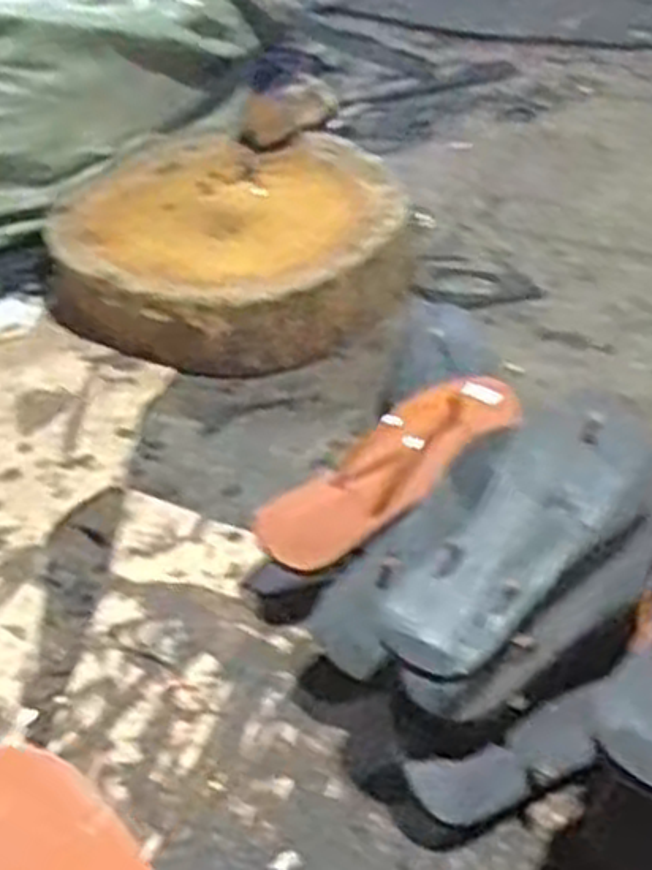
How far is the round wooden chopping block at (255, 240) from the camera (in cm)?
119.2
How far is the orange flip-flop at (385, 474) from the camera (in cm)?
85.5
